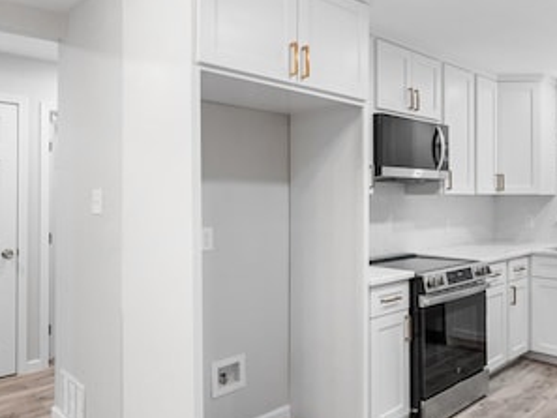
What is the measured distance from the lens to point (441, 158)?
3.59 m

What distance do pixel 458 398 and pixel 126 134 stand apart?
2.51 metres

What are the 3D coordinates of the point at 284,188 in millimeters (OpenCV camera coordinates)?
(52, -131, 3290)

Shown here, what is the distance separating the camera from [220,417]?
119 inches

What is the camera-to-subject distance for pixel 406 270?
3.14 m

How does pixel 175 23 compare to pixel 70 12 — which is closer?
pixel 175 23

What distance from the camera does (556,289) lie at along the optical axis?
155 inches

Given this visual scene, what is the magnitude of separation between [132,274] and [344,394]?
132cm

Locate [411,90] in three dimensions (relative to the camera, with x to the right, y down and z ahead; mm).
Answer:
(941, -829, 3568)

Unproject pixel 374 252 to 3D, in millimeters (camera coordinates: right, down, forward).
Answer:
(716, 314, 3811)

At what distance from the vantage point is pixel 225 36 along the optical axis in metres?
2.16

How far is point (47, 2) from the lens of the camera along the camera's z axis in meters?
3.13

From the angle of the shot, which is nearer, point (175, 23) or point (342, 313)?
point (175, 23)

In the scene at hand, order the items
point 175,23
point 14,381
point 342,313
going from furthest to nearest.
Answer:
1. point 14,381
2. point 342,313
3. point 175,23

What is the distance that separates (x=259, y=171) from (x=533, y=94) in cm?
278

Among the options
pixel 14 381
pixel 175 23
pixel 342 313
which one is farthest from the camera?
pixel 14 381

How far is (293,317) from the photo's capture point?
3.31 metres

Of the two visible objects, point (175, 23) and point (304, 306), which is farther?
point (304, 306)

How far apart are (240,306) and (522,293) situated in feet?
7.80

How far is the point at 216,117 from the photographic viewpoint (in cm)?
295

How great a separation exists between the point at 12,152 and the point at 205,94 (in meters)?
2.36

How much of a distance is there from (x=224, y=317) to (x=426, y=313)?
118 cm

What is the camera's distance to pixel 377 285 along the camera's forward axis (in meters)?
2.88
